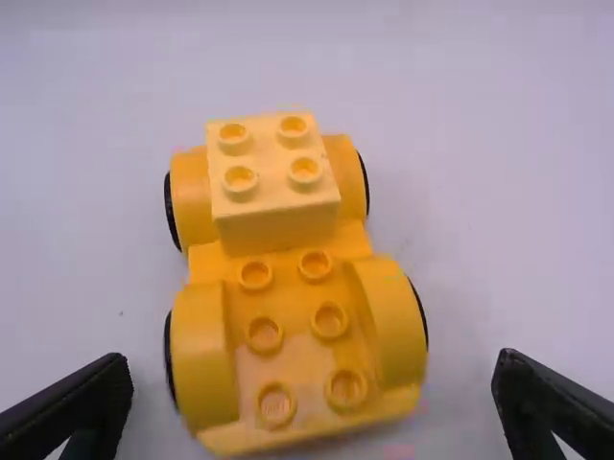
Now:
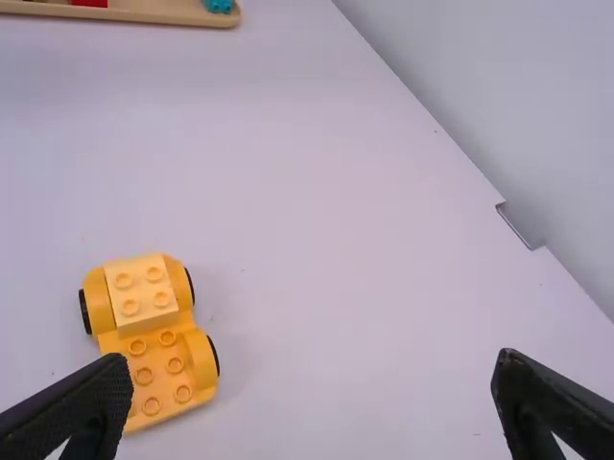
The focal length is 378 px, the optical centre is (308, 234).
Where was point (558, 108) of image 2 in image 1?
out of view
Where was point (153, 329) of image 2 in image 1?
[289, 244]
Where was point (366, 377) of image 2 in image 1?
out of view
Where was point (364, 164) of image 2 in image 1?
out of view
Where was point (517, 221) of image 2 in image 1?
out of view
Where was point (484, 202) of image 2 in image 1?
out of view
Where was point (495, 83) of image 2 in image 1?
out of view
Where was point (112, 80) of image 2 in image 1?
out of view
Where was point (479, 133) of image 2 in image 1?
out of view
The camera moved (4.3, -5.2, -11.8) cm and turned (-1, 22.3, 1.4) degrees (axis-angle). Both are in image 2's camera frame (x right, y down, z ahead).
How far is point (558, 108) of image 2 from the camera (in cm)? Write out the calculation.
In image 1: out of view, so can't triangulate
Estimated depth ≈ 40.9 cm
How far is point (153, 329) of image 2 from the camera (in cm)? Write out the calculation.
In image 1: (289, 244)
Lens distortion: small
Corrected for the turn = (289, 244) rotated by (1, -22.3, -1.4) degrees = (131, 240)
Parallax in y = 240 - 329 = -89 px
Pixels from centre = 240 - 234 = 6 px
Depth = (focal length * move down - pixels from centre * move ahead) / parallax = (378 * (-5.2) - 6 * (-11.8)) / (-89) = (-1965.6 - (-70.8)) / (-89) = -1894.8 / (-89) = 21.3 cm
